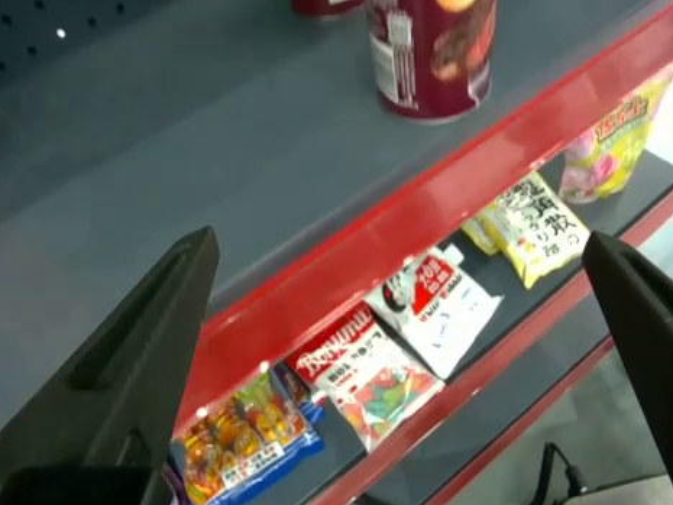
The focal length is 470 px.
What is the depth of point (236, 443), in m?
0.57
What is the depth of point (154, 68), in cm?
34.3
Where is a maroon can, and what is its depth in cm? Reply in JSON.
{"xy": [432, 35], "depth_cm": 21.9}
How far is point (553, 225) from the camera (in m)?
0.69
